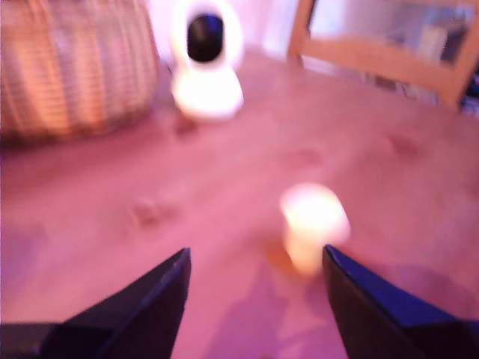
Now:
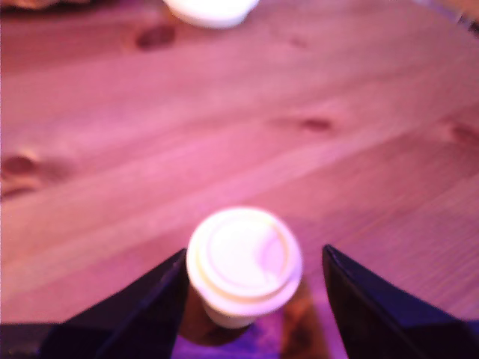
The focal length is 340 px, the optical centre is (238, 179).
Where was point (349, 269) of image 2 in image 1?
on the gripper
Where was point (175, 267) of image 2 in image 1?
on the gripper
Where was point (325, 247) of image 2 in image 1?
on the gripper
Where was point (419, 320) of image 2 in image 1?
on the gripper
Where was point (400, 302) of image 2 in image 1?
on the gripper
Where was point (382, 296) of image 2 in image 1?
on the gripper
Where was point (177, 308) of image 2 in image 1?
on the gripper
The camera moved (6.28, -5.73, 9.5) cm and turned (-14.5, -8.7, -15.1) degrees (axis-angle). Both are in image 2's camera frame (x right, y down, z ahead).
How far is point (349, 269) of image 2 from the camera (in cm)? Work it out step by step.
In image 1: it moves with the camera, so can't triangulate
Depth by eye ≈ 10.6 cm
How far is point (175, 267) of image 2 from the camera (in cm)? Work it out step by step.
In image 1: it moves with the camera, so can't triangulate
Depth by eye ≈ 11.4 cm
